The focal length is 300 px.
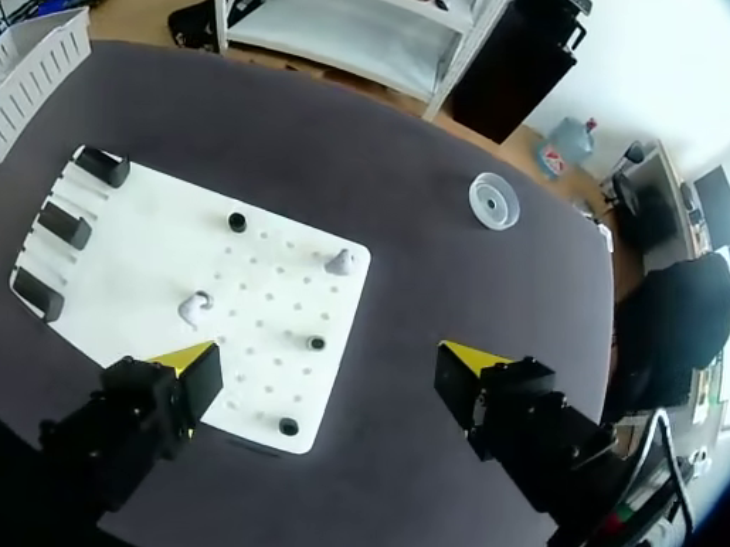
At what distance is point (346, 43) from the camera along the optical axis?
116.7cm

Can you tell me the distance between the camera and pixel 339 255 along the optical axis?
18.4 cm

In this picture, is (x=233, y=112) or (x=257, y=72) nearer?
(x=233, y=112)

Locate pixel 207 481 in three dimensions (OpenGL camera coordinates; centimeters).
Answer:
(-10.5, -15.2, -15.3)

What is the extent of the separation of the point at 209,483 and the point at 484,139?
1.75 m

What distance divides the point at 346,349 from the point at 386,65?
56.23 inches

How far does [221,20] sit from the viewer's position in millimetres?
922

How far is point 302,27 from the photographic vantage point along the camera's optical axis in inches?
44.46

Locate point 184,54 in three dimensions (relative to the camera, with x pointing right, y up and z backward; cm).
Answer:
(-21.1, 25.7, -23.6)

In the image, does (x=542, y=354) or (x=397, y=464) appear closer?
(x=397, y=464)

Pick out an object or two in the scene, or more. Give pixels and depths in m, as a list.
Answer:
- earbud [196,308]: 0.153 m

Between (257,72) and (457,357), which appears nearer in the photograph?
(457,357)

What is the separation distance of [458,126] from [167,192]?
156.1 cm

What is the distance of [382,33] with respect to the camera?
1.27 m

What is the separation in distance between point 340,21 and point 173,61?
1508mm

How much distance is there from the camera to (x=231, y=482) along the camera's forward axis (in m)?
0.16

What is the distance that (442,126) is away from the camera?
4.512 feet

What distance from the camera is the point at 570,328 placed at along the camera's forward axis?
28.6 cm
